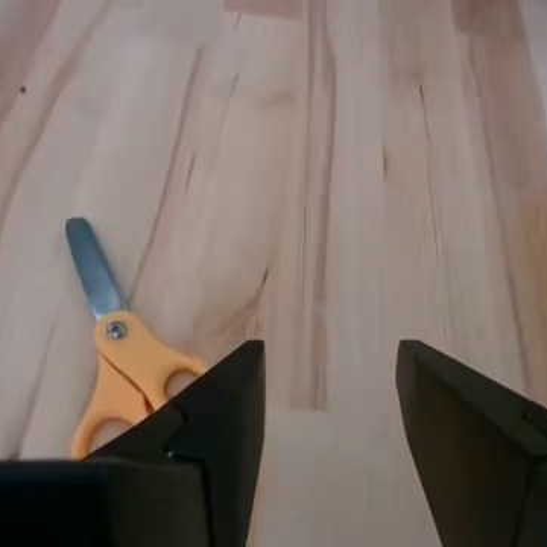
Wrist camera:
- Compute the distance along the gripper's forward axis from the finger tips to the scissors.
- 5.7 cm.
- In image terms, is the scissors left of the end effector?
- Yes.
